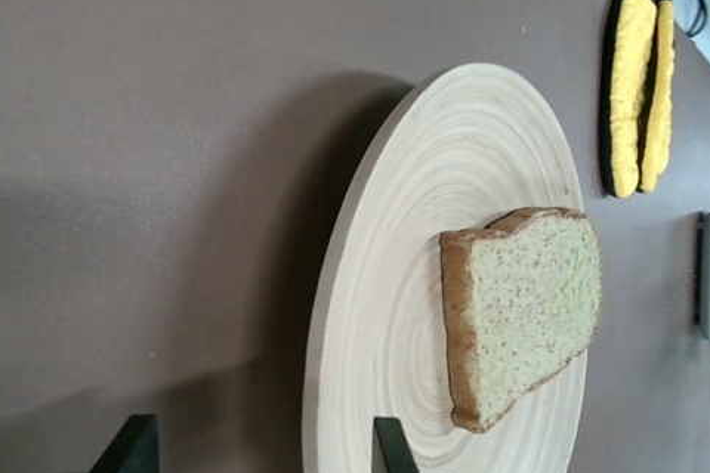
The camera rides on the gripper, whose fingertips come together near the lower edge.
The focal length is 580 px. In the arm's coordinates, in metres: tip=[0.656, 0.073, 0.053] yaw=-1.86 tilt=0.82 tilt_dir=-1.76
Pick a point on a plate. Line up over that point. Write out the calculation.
Plate: pixel (413, 330)
Where the gripper would land: (152, 423)
Error right in the image ≈ 0.151 m
Error up in the image ≈ 0.016 m
Image right, in the arm's axes = (cos(yaw), sin(yaw)) = (cos(-1.86), sin(-1.86)) = (-0.285, -0.958)
Image up, in the arm's axes = (-sin(yaw), cos(yaw)) = (0.958, -0.285)
Move = error right · image right + error up · image up = 0.151 · (-0.285, -0.958) + 0.016 · (0.958, -0.285) = (-0.028, -0.149) m
Goal = tip + move = (0.656, 0.073) + (-0.028, -0.149) = (0.628, -0.076) m
Distance to move = √((-0.028)² + (-0.149)²) = 0.152 m
Lined up to begin with (within 0.02 m)? 0.152 ≥ 0.02, so no
